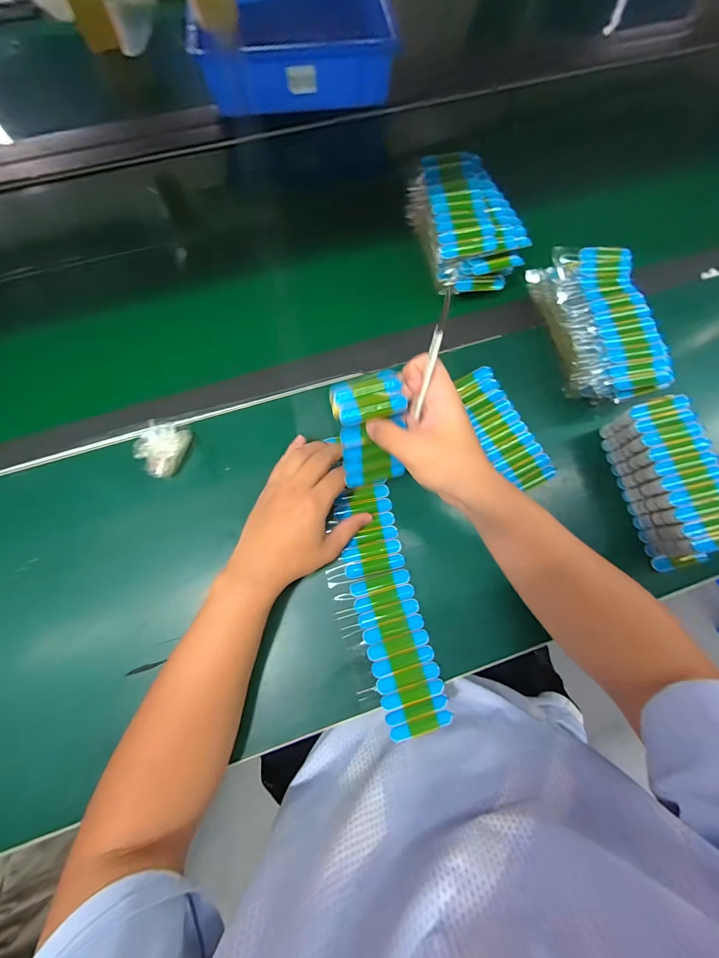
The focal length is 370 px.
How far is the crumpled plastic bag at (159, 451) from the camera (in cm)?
40.3
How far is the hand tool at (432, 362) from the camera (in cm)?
29.2
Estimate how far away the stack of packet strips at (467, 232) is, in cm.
46.6
